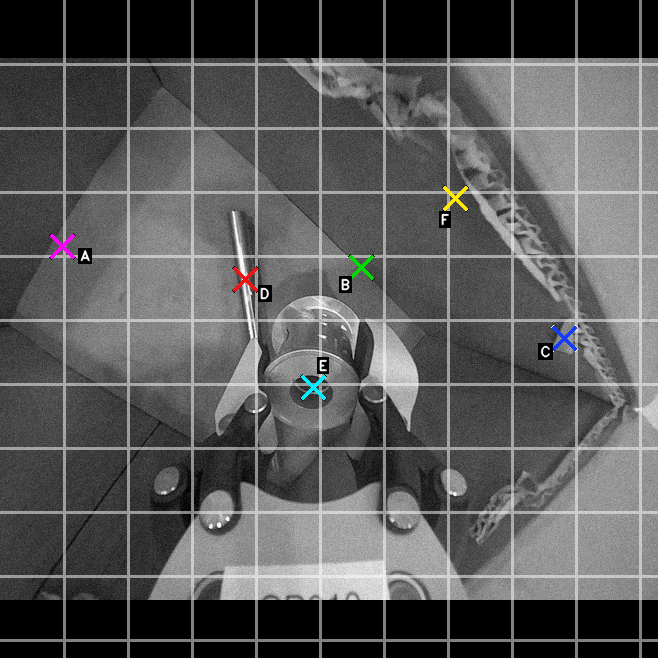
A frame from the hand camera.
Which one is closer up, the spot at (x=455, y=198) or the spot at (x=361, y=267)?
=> The spot at (x=455, y=198)
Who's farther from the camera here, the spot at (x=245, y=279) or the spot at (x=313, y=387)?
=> The spot at (x=245, y=279)
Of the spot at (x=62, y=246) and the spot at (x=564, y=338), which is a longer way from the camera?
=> The spot at (x=62, y=246)
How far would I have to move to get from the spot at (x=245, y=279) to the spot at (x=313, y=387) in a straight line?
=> Roughly 5in
